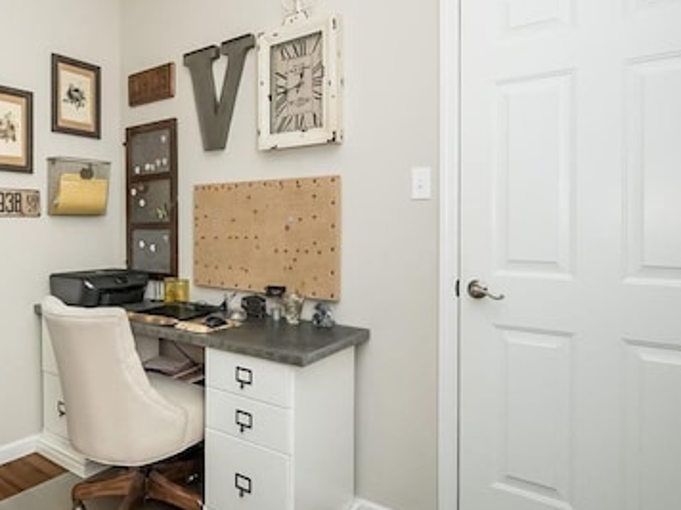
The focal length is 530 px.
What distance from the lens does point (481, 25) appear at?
1.94 meters

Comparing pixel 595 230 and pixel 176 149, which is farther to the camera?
pixel 176 149

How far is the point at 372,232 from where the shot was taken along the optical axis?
2.16 metres

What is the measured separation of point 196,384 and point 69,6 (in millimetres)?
2131

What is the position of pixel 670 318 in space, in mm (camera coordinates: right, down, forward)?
(926, 172, 1779)

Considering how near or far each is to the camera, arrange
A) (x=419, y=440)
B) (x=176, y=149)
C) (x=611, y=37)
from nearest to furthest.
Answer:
(x=611, y=37) < (x=419, y=440) < (x=176, y=149)

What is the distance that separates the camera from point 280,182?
2.36 meters

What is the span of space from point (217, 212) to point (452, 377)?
1.28m

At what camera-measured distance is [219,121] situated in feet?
8.12

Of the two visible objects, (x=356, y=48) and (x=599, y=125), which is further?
(x=356, y=48)

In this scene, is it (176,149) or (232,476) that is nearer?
(232,476)

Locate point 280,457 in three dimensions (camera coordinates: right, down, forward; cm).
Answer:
(-22, 68, 183)

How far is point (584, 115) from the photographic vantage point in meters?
1.82

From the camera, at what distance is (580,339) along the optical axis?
189 centimetres

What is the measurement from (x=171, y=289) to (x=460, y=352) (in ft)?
4.62

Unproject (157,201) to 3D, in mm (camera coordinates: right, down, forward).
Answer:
(-1012, -295, 2764)

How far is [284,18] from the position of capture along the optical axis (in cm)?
229

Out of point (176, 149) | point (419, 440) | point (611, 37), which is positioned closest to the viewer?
point (611, 37)

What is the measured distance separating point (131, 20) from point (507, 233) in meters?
2.35

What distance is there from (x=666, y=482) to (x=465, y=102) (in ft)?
4.30

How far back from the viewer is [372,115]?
2.14 metres

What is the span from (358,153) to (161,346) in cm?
139

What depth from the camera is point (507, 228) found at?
77.1 inches
